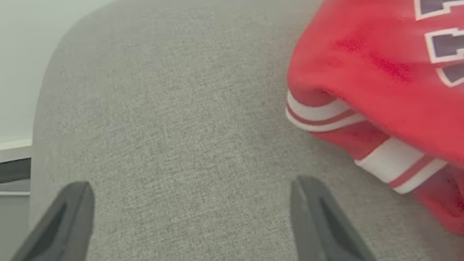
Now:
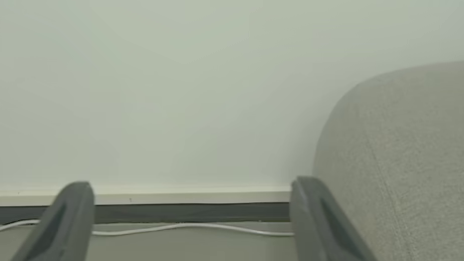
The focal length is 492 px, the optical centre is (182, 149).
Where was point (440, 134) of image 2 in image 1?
[139, 113]
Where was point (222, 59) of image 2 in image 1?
out of view
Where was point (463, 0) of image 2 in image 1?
out of view
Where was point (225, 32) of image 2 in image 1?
out of view
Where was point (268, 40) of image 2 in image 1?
out of view
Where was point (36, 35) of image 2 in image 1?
out of view
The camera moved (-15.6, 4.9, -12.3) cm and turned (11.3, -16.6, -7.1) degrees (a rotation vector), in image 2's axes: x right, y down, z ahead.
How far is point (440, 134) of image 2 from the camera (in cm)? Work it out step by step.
In image 1: (139, 113)
Lens distortion: small
With the camera's turn undone = (139, 113) rotated by (-11.3, 16.6, 7.1) degrees = (282, 215)
Disparity in x = 282 - 440 = -158 px
Pixels from centre = 282 - 182 = 100 px
Depth = (focal length · move right - pixels from centre · move ahead) / disparity = (492 · (-15.6) - 100 · (-12.3)) / (-158) = (-7675.2 - (-1230)) / (-158) = -6445.2 / (-158) = 40.8 cm
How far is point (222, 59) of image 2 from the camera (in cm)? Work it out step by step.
In image 1: out of view, so can't triangulate
Depth by eye ≈ 71.9 cm
